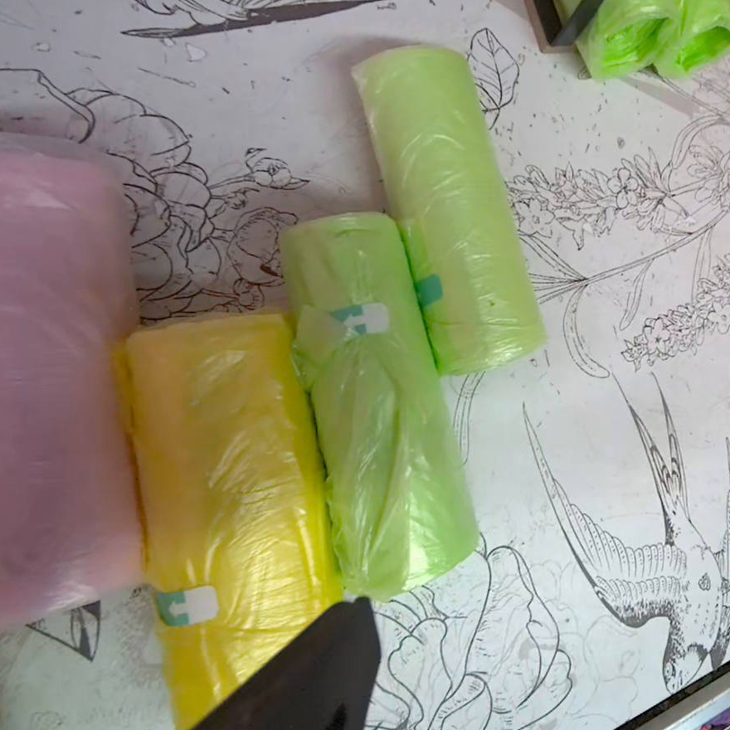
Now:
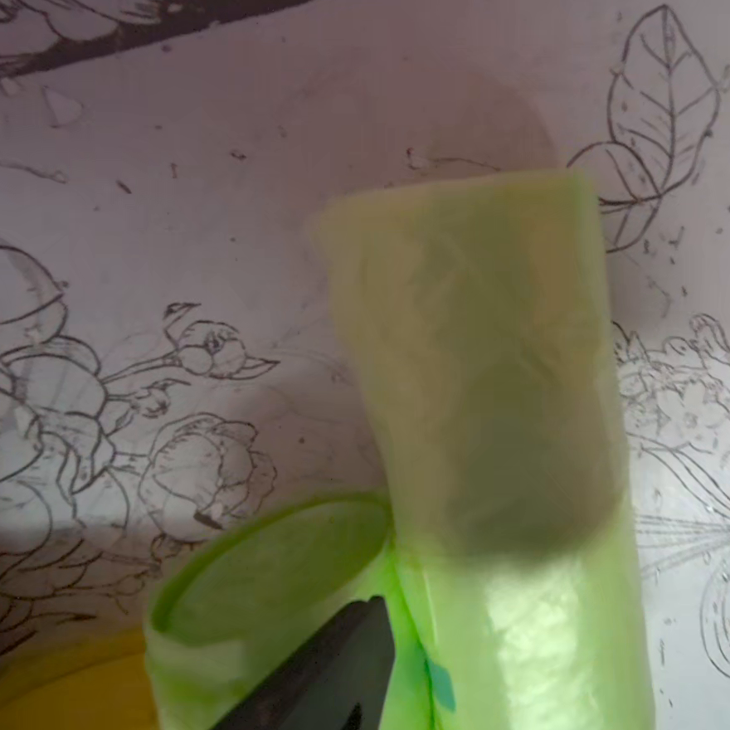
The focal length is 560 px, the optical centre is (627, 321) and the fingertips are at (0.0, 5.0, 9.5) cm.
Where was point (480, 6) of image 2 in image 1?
[401, 23]
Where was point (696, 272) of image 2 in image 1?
[523, 144]
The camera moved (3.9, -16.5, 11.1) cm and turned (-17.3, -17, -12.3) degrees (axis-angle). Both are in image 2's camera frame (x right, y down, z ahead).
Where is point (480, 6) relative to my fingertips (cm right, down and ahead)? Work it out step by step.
Same point in image 1: (401, 23)
Lens distortion: small, but non-square pixels can throw off triangulation
Depth by eye ≈ 12.9 cm
Right of the camera ≈ -3.4 cm
Down from the camera ≈ -6.8 cm
Offset = (right, down, depth) − fingertips = (-3.4, -6.8, 12.9) − (0.0, 5.0, 9.5) = (-3.4, -11.8, 3.4) cm
Is that point where the fingertips would close? no
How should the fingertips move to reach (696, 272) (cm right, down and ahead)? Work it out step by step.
Same point in image 1: (523, 144)
Lens distortion: small
Without the rotation = (523, 144) rotated by (17.3, 17, 12.3) degrees = (755, -71)
Parallax in y = -71 − 272 = -343 px
Pixels from centre = -71 − 321 = -392 px
Depth = (focal length × move down − pixels from centre × move ahead) ÷ parallax = (560 × (-16.5) − (-392) × 11.1) ÷ (-343) = (-9240 − (-4351.2)) ÷ (-343) = -4888.8 ÷ (-343) = 14.3 cm
Right of the camera = (x − centre x) × depth ÷ focal length = (696 − 627) × 14.3 ÷ 560 = 1.8 cm
Down from the camera = (y − centre y) × depth ÷ focal length = (272 − 321) × 14.3 ÷ 560 = -1.3 cm
Offset = (right, down, depth) − fingertips = (1.8, -1.3, 14.3) − (0.0, 5.0, 9.5) = (1.8, -6.3, 4.8) cm
Is that point where the fingertips would close? no
